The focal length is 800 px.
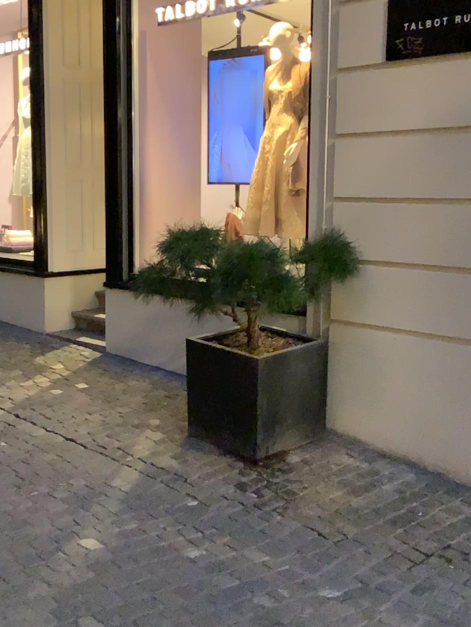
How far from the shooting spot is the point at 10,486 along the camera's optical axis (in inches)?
152

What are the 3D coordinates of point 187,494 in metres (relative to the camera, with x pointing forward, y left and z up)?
(3.97, 0.24, -0.89)

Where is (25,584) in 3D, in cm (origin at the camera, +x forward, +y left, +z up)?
(296, 76, -98)

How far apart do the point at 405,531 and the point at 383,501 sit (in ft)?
0.98

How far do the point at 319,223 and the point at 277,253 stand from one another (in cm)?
80

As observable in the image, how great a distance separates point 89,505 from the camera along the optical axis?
3.75 meters

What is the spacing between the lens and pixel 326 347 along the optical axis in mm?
4849

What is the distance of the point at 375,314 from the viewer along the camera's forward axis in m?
4.62

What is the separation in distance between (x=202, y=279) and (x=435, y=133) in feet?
4.87

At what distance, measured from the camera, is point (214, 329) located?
4.67 meters

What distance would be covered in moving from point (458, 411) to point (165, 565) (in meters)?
1.90

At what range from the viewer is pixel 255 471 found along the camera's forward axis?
4.30 metres

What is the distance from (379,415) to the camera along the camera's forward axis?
4.68 metres

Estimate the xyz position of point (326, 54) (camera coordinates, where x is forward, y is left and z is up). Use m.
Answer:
(4.64, -0.54, 1.54)

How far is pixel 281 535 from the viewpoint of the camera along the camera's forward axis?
358cm

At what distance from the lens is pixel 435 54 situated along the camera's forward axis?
4.19 metres
